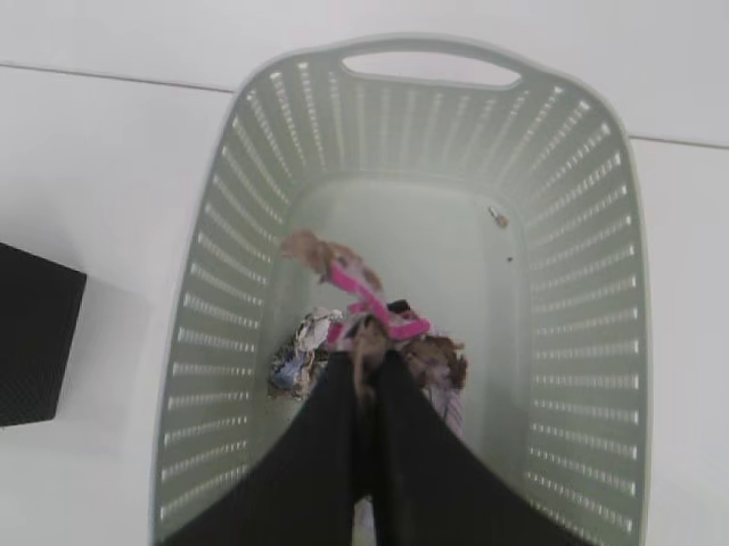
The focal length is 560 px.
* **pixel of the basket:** 216,284
